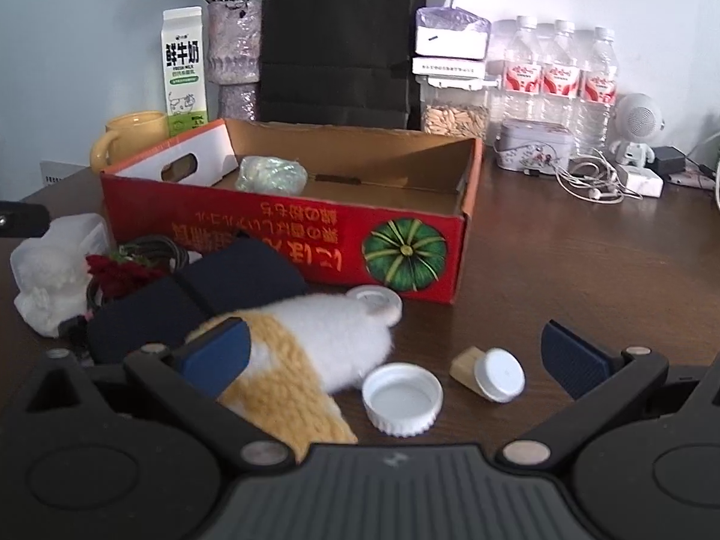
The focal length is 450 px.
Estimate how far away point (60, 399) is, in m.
0.06
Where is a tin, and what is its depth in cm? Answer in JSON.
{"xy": [535, 144], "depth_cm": 61.2}
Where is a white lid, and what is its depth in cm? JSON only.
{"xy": [403, 399], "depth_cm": 22.2}
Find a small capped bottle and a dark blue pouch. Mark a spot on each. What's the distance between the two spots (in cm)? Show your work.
Small capped bottle: at (490, 372), depth ≈ 23.3 cm
Dark blue pouch: at (199, 294), depth ≈ 24.2 cm
Difference across the image ≈ 17.3 cm
Depth difference = 24.2 - 23.3 = 0.9 cm
Total distance = sqrt(difference across the image^2 + depth difference^2) = sqrt(17.3^2 + 0.9^2) = 17.3 cm
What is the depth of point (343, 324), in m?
0.23
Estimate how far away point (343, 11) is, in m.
0.64
